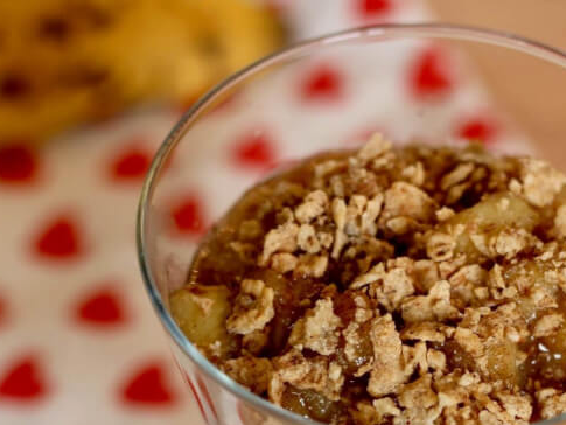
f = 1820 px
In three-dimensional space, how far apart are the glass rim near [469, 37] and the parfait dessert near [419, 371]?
About 2.6 in.
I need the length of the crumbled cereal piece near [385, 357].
About 0.4 in.
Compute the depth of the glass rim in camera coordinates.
About 11.2 in.
